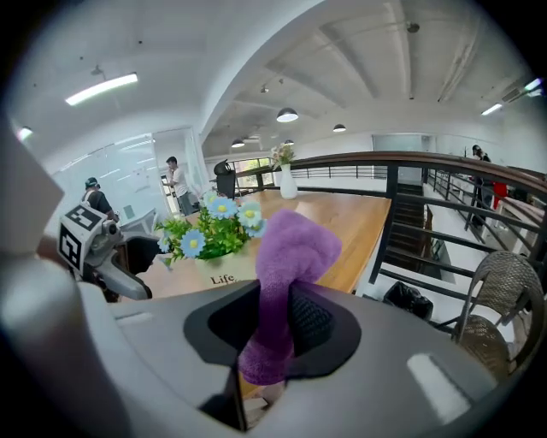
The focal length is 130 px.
[request] Compare the depth of the point at (183, 200) and the point at (247, 102). Which is farther?
[reply] the point at (247, 102)
[request] Find which of the point at (267, 194) and the point at (174, 148) lies farther from the camera.
[reply] the point at (174, 148)
[request] Say whether the point at (381, 208) is located less than 1 meter from the camera that shot this.
[reply] yes
[request] Is the point at (310, 206) less than 1 meter out from the lens?
[reply] yes
[request] Depth to the point at (199, 117), please.
[reply] approx. 2.41 meters
[request] How far is the point at (247, 102) located from the point at (381, 208)?
[reply] approx. 5.05 meters
[request] I'm wondering how far the point at (310, 206) is from the point at (267, 194).
[reply] approx. 0.51 meters
